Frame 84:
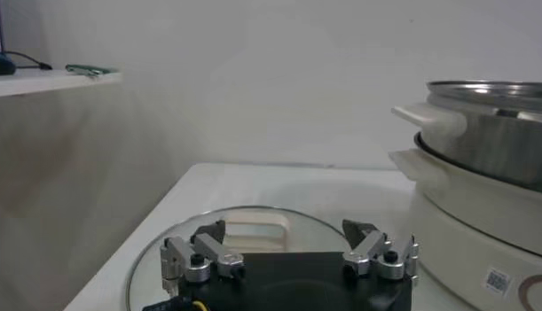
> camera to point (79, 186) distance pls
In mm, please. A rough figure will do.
752 millimetres
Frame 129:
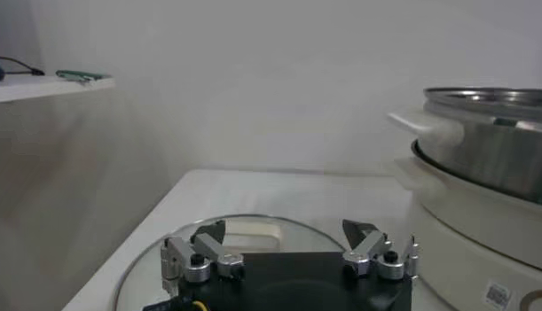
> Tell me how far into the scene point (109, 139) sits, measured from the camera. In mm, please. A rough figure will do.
691 millimetres
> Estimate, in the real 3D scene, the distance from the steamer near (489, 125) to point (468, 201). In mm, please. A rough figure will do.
72 millimetres
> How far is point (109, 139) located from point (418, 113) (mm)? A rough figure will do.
663 millimetres
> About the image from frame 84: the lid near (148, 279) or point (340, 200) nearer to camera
the lid near (148, 279)
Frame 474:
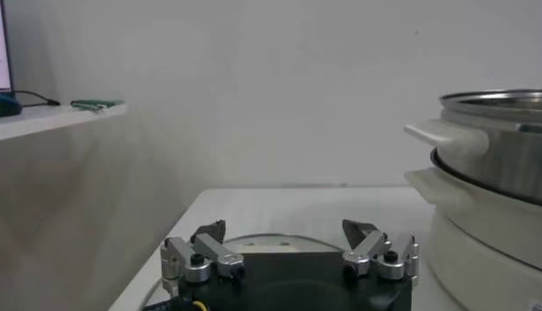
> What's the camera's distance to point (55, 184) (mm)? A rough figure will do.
729 millimetres
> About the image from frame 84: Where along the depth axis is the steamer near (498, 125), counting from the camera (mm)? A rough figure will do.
246 millimetres
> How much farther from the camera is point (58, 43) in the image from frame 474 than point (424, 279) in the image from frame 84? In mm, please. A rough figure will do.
295 millimetres
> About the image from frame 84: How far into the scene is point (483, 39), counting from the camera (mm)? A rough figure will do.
586 millimetres
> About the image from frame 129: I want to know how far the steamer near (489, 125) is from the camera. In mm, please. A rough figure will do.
242 millimetres
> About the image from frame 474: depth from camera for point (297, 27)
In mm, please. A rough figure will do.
589 millimetres
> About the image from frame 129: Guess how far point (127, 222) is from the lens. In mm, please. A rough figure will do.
757 millimetres
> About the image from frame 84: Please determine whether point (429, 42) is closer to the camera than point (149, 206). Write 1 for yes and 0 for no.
1
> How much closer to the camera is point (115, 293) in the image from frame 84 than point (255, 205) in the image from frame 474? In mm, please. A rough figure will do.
276 millimetres
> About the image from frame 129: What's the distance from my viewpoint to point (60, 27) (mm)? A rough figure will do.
622 millimetres
